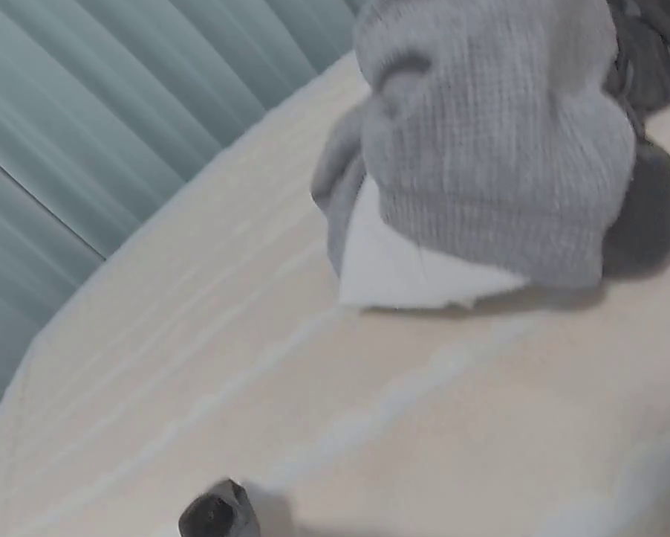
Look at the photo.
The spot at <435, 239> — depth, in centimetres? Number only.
14.2

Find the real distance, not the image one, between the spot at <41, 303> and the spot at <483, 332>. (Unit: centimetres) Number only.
173.7

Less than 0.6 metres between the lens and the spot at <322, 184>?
Yes.

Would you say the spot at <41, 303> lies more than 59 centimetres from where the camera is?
Yes.

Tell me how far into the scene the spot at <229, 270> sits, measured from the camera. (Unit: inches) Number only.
14.2

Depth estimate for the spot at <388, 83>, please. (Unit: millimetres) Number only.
175

